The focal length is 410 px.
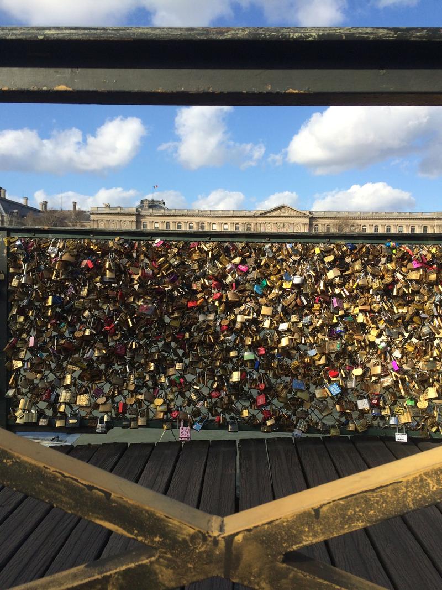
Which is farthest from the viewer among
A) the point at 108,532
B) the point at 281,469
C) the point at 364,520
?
the point at 281,469

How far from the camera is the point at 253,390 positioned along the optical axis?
2.80 metres

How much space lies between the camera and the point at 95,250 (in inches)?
110

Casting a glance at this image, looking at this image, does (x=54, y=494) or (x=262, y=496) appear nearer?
(x=54, y=494)

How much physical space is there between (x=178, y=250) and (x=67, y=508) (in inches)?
85.5

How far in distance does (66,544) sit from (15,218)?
8174 cm

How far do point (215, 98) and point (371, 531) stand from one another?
5.81ft

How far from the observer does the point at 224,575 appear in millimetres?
762

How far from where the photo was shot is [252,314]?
277 centimetres

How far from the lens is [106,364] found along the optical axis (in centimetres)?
281

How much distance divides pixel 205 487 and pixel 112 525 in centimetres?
142

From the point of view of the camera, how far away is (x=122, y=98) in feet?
3.36

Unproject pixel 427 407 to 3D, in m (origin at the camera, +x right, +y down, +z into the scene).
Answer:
(1.41, 0.77, 2.76)

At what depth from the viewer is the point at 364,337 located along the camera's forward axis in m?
2.77

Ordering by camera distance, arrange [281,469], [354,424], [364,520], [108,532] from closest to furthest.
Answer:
[364,520], [108,532], [281,469], [354,424]

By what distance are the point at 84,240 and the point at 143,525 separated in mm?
2361

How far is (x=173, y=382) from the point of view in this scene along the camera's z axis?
2791mm

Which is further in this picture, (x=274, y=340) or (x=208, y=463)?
(x=274, y=340)

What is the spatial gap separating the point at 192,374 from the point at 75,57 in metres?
2.11

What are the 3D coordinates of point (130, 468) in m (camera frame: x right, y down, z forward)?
(-0.50, 0.96, 2.24)

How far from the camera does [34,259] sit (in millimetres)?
2838

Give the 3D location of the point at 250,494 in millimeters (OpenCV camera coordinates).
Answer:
(145, 974, 1982)

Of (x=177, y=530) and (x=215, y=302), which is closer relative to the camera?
(x=177, y=530)
